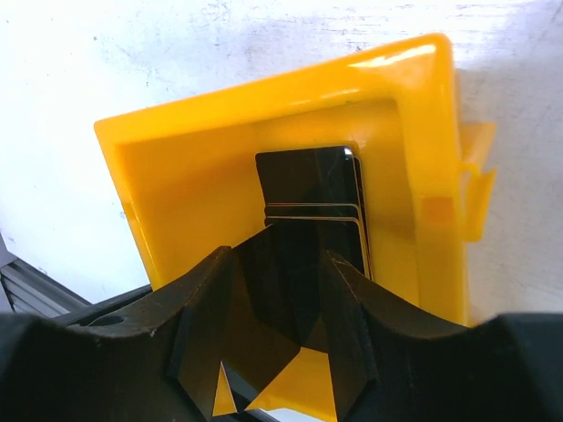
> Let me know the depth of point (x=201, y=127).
4.3 in
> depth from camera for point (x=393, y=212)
6.2 in
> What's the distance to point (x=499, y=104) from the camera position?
5.0 in
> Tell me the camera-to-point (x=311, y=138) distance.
6.4 in
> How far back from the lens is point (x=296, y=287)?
7.5 in
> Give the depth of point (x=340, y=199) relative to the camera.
6.4 in
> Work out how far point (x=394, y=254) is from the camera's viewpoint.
6.4 in
